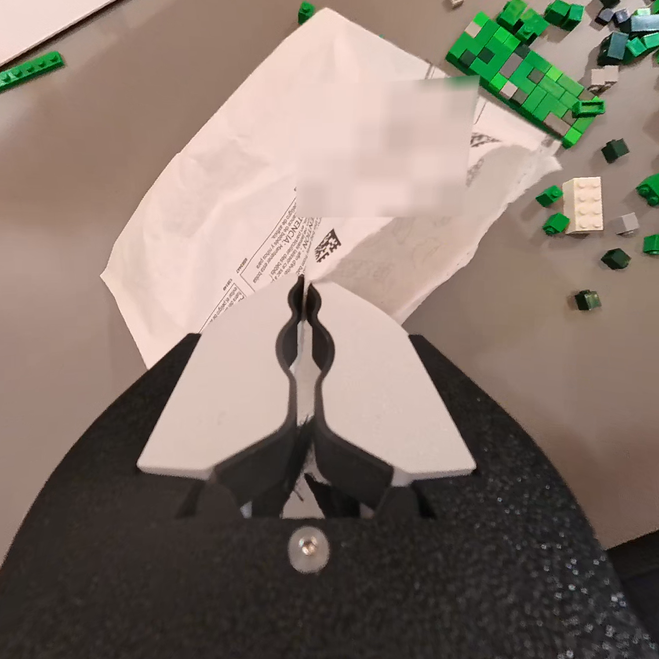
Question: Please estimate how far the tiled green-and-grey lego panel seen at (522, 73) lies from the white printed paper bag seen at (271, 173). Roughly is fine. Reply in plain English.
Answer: Measured point to point, the tiled green-and-grey lego panel seen at (522, 73) and the white printed paper bag seen at (271, 173) are 179 mm apart.

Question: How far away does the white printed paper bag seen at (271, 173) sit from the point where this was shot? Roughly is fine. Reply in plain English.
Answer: Looking through the camera, the white printed paper bag seen at (271, 173) is about 157 mm away.

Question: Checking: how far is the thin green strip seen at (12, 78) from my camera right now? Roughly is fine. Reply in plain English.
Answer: Looking through the camera, the thin green strip seen at (12, 78) is about 196 mm away.

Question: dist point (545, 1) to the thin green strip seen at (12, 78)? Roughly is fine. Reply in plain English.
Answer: A straight line from point (545, 1) to the thin green strip seen at (12, 78) would be 340 mm long.

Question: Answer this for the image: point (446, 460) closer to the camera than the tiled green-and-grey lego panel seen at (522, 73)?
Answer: Yes

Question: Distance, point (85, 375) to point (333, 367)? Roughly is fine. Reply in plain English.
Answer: distance from point (85, 375) to point (333, 367) is roughly 200 mm

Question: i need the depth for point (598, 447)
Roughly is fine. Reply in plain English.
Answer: The depth of point (598, 447) is 238 mm.

